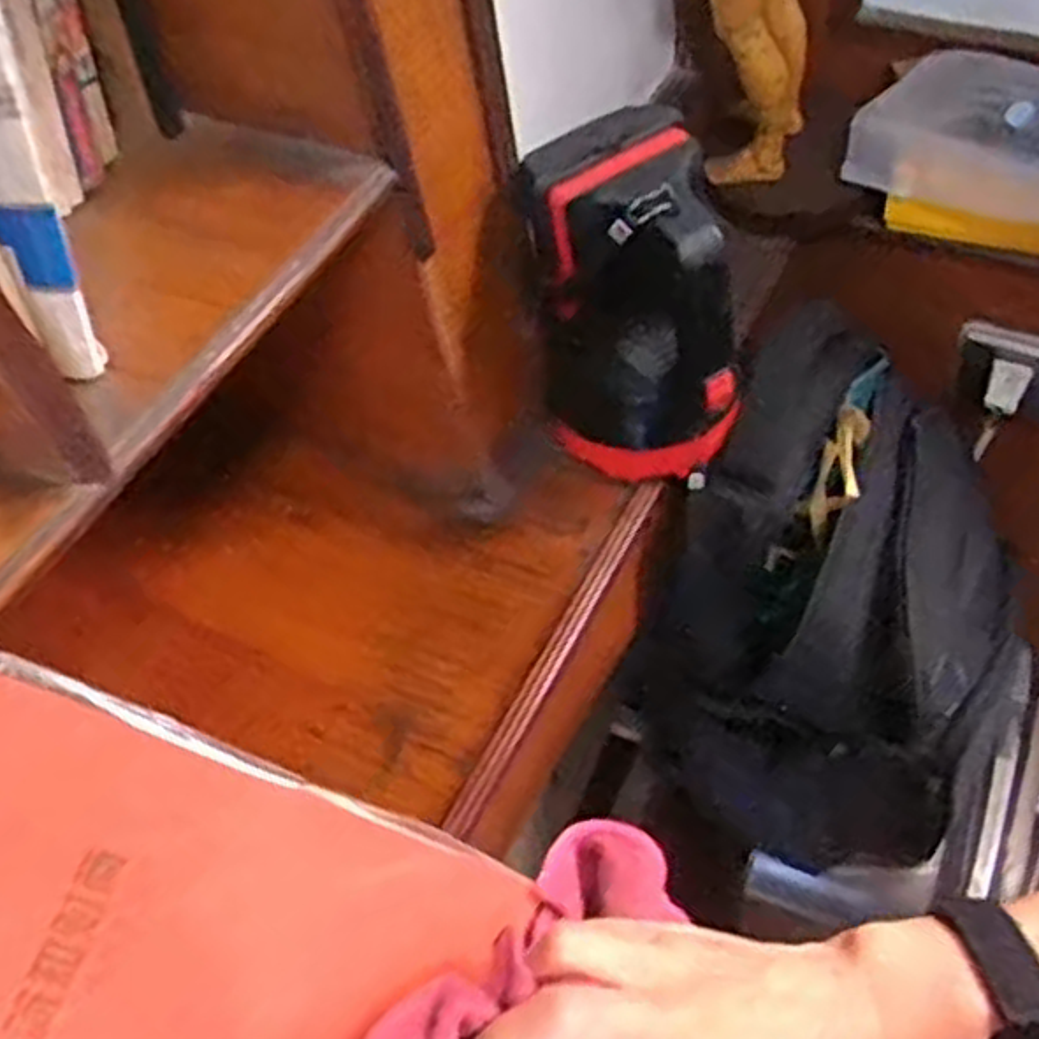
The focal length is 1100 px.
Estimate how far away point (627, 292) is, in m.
0.632
